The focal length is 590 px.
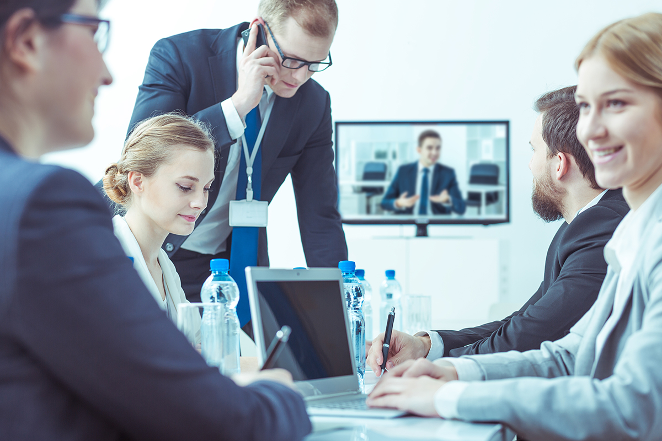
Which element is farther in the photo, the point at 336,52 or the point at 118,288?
the point at 336,52

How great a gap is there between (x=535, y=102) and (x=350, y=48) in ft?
9.64

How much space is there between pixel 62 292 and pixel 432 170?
3.79 meters

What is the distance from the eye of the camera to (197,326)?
1.17 metres

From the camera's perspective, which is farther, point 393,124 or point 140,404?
point 393,124

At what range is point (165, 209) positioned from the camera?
71.7 inches

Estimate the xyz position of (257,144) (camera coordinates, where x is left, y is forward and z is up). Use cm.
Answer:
(27, 216, 28)

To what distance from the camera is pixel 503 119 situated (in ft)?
14.4

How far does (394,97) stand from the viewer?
4.62m

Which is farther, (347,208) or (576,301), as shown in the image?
(347,208)

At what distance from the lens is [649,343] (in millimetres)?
828

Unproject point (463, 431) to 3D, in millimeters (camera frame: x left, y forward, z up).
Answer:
(-191, 853, -306)

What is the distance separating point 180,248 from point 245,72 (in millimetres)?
674

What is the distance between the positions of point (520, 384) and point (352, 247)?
3.16 meters

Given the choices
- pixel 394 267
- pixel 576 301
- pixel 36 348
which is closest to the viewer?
pixel 36 348

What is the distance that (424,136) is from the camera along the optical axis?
13.8 ft

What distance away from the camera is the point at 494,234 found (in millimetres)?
4500

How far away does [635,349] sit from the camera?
84 centimetres

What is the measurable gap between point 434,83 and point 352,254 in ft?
5.07

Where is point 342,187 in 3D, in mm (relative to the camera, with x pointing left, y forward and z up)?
(-82, 4254, 241)

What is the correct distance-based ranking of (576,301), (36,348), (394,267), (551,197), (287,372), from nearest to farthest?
(36,348) → (287,372) → (576,301) → (551,197) → (394,267)

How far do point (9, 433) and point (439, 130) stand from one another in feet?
12.6

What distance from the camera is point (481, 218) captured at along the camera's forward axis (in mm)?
4195
